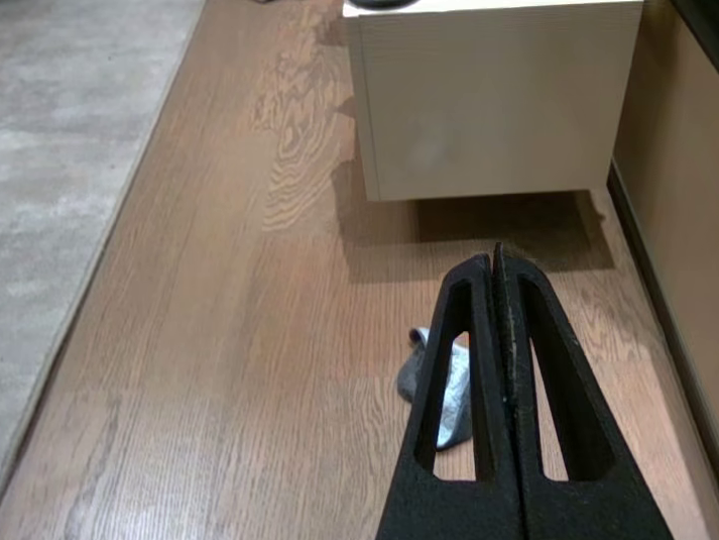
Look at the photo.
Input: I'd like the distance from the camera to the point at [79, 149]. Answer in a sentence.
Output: It's about 1389 millimeters away.
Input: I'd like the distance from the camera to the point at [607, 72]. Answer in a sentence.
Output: It's about 862 millimeters away.
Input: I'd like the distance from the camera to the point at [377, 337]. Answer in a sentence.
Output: It's about 973 millimeters away.
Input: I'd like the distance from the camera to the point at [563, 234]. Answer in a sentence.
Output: It's about 1093 millimeters away.
